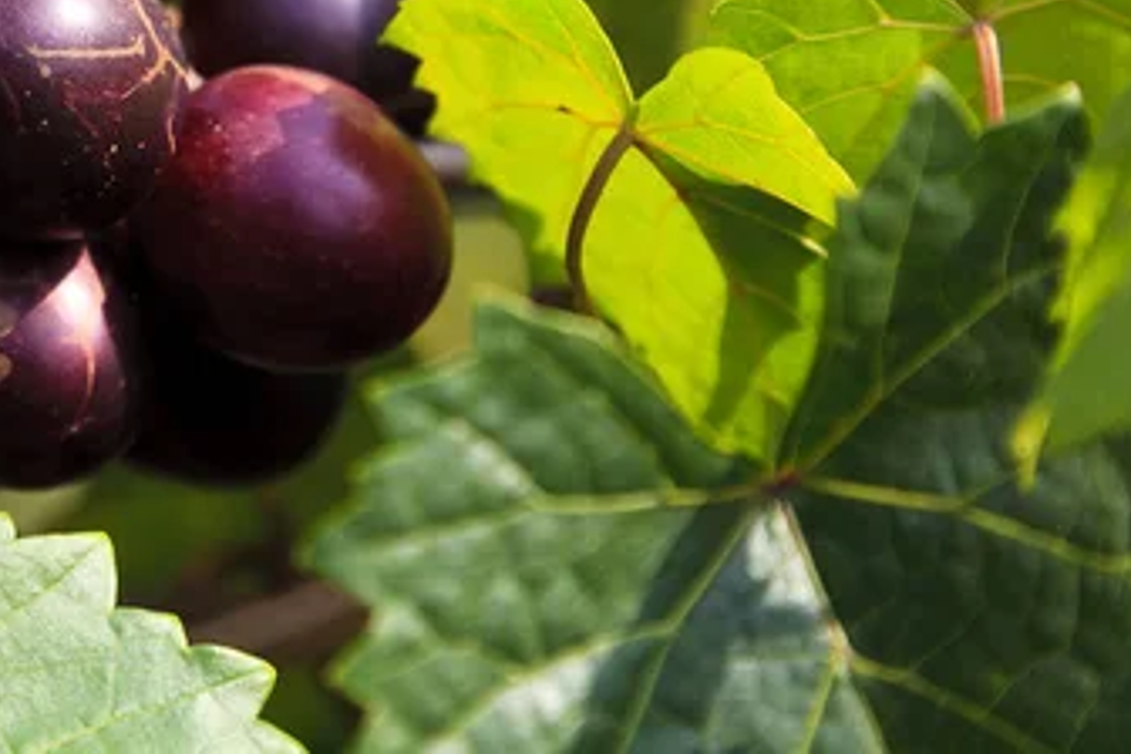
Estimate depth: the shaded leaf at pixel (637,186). ~25.0 centimetres
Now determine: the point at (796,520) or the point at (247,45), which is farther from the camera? The point at (247,45)
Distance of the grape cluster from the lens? ~24.4 centimetres
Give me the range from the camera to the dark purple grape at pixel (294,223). ~25.2 centimetres
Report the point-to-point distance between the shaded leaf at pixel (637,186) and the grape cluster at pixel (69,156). ~4.4 centimetres
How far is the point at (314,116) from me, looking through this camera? ~25.7 centimetres
